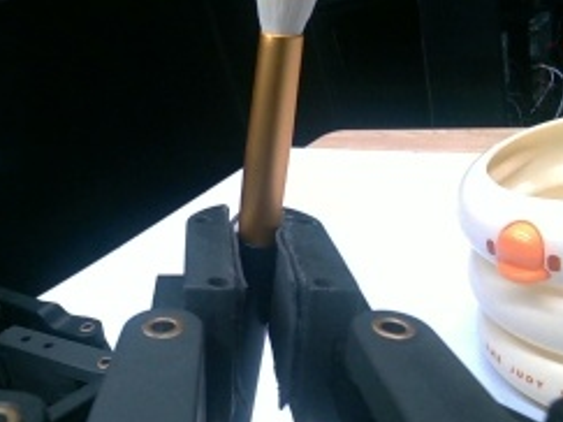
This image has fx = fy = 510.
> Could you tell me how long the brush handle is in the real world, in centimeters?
4.0cm.
